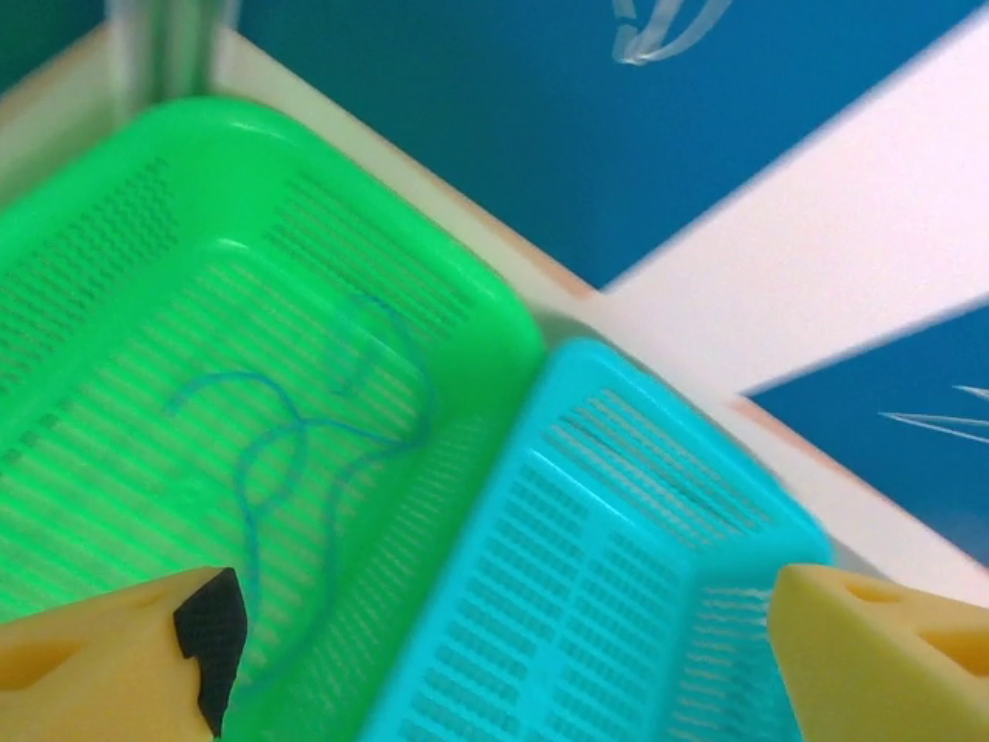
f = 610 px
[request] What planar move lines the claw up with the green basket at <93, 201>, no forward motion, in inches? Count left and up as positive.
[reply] 7.5, 0.8
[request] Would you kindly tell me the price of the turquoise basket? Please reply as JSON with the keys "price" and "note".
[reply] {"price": null, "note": "The price can't be told from the photo."}
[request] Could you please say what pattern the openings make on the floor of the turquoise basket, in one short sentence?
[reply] The openings are narrow slots arranged in neat rows.
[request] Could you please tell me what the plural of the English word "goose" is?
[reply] It is "geese".
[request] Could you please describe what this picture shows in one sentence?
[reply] A bright green basket with a thin blue string-like strand in it sits beside a turquoise basket on a light surface, with yellow gripper fingers at the lower edges and a blue and white background.
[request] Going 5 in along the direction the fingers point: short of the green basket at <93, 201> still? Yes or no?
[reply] Yes.
